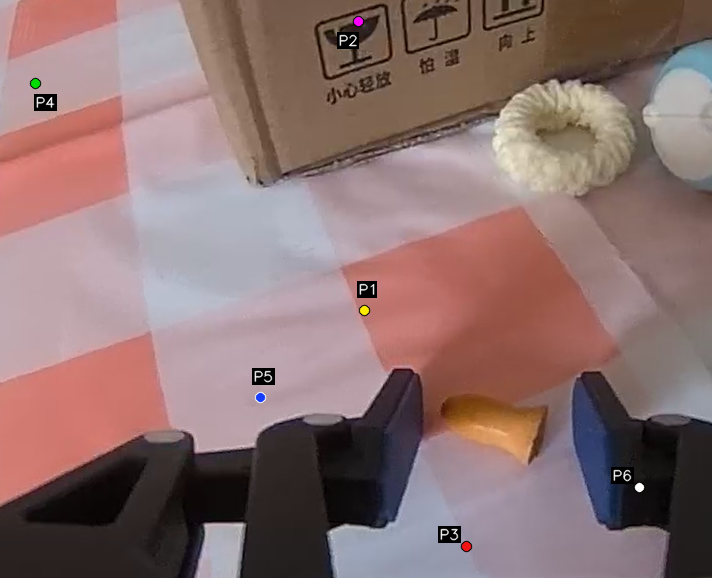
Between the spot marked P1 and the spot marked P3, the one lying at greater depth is the spot marked P1.
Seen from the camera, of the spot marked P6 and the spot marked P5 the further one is the spot marked P5.
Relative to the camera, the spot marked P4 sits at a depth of 10.6 inches.
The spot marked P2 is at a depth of 7.0 inches.
